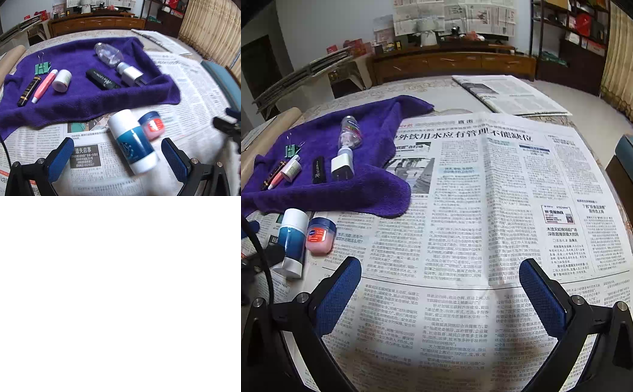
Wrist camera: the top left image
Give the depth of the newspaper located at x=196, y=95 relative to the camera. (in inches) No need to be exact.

It's about 9 in away.

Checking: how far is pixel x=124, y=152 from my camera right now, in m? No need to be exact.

I'd say 0.11 m.

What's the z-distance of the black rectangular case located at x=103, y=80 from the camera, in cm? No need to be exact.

The black rectangular case located at x=103, y=80 sits about 18 cm away.

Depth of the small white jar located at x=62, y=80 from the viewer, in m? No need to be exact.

0.15 m from the camera.

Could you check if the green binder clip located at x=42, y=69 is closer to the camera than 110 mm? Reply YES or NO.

NO

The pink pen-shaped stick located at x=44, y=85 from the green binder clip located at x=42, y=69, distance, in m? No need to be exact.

About 0.07 m.

